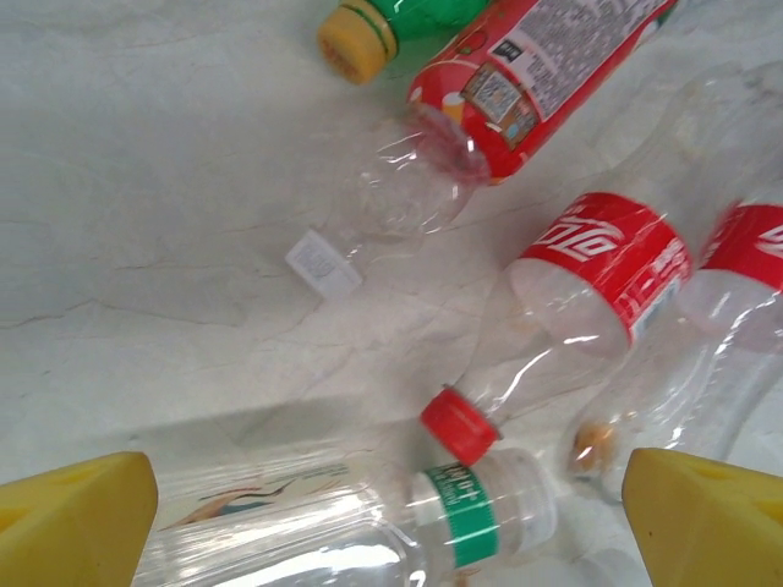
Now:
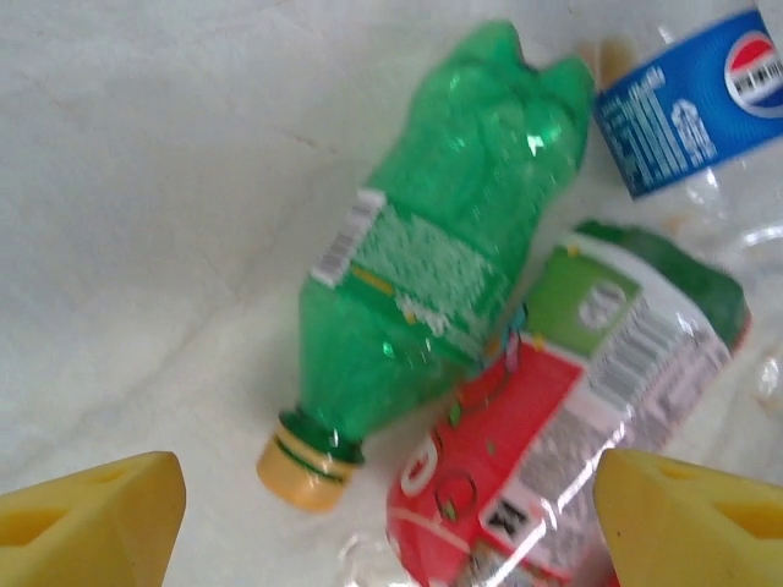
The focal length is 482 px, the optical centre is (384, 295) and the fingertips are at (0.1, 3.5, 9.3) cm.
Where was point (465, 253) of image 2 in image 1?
out of view
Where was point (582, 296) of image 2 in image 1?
out of view
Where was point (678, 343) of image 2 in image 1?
out of view
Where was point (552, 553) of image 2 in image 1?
[533, 80]
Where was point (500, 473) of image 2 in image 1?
[507, 26]
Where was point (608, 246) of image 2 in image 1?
out of view
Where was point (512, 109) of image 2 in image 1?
out of view
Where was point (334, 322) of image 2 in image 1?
out of view
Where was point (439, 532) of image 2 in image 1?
[457, 62]
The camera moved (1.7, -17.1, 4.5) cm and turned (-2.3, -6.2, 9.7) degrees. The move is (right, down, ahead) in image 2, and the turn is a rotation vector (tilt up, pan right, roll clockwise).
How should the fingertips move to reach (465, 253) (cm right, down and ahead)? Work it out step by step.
Match in image 1: out of view, so can't triangulate
Estimated depth ≈ 13.3 cm
Right of the camera = (x - centre x) × depth / focal length = (465 - 384) × 13.3 / 482 = 2.2 cm
Down from the camera = (y - centre y) × depth / focal length = (253 - 295) × 13.3 / 482 = -1.2 cm
From the fingertips = (right, down, depth) - fingertips = (2.2, -1.2, 13.3) - (0.1, 3.5, 9.3) = (2.1, -4.7, 4.0) cm
If I closed now, would that point be between the fingertips? no
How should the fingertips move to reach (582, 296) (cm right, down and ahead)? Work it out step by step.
Match in image 1: out of view, so can't triangulate
Estimated depth ≈ 13.8 cm
Right of the camera = (x - centre x) × depth / focal length = (582 - 384) × 13.8 / 482 = 5.7 cm
Down from the camera = (y - centre y) × depth / focal length = (296 - 295) × 13.8 / 482 = 0.0 cm
From the fingertips = (right, down, depth) - fingertips = (5.7, 0.0, 13.8) - (0.1, 3.5, 9.3) = (5.6, -3.5, 4.5) cm
If I closed now, would that point be between the fingertips? no
